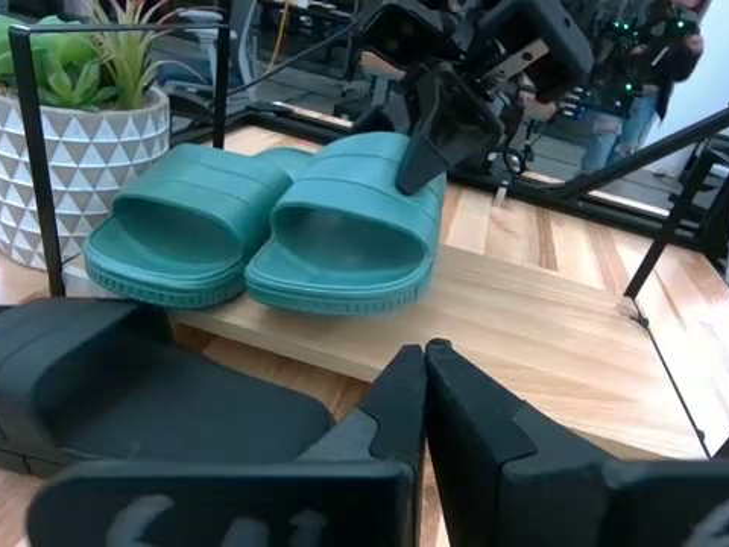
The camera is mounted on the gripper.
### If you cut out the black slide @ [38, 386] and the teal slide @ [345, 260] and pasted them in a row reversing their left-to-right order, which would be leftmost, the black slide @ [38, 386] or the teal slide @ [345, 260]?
the teal slide

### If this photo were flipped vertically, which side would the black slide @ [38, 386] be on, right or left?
left

